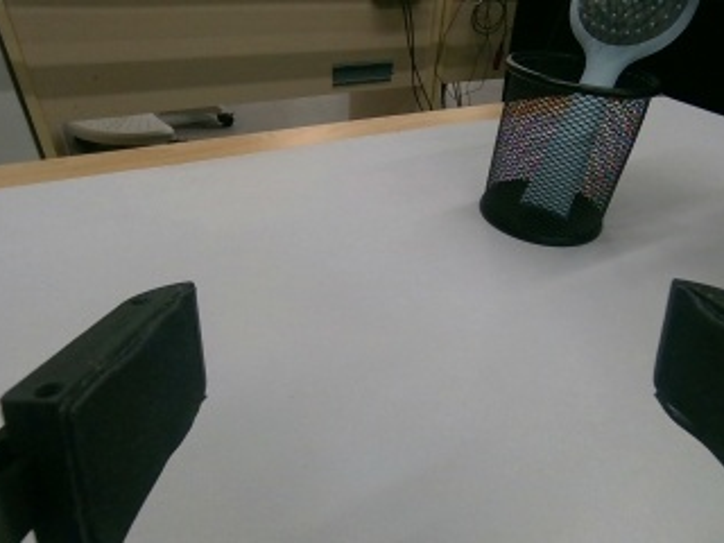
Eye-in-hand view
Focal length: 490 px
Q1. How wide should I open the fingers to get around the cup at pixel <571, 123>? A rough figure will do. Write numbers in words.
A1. eight centimetres

